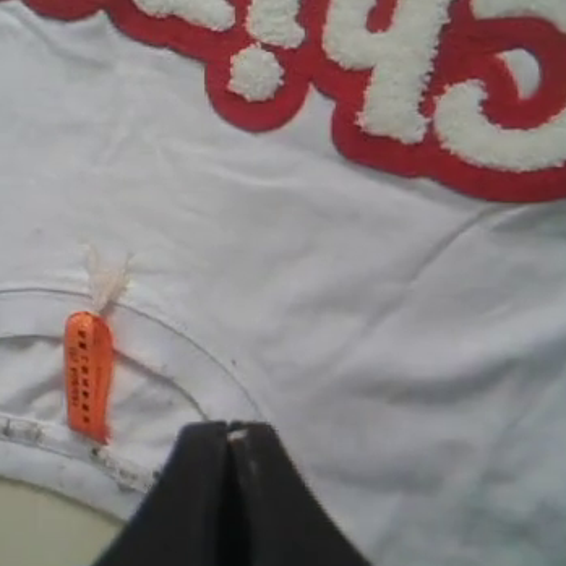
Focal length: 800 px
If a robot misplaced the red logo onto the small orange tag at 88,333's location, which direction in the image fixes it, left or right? right
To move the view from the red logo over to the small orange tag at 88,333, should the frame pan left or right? left
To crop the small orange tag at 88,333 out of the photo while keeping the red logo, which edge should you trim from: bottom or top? bottom
